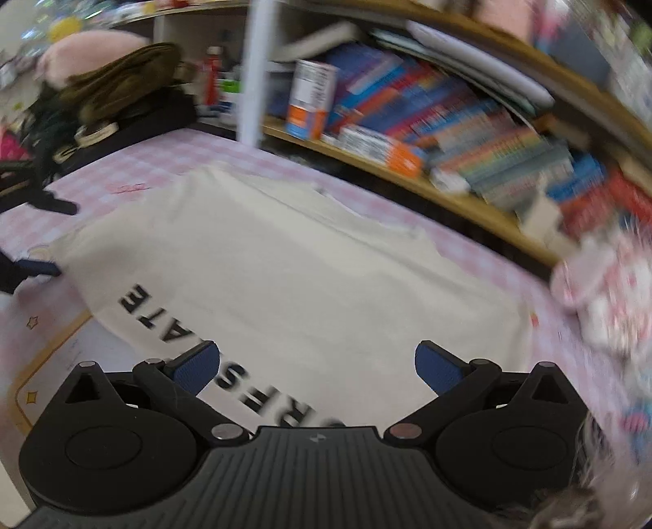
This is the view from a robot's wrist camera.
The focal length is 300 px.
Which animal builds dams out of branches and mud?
The beaver
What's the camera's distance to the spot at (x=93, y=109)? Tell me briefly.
That's 15.7 inches.
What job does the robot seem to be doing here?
It seems to be handling a garment laid out on the table, perhaps to fold it.
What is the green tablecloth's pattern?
The tablecloth is not green; it has a pale pink and white checked pattern.
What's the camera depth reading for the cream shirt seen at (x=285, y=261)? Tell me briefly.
Looks like 13.3 inches.
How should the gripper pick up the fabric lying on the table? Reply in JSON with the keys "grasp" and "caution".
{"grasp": "pinch a loose edge or corner gently", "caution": "lift slowly so the fabric does not bunch up or drag the table cover"}
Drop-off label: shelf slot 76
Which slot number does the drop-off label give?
The label gives shelf slot 76.
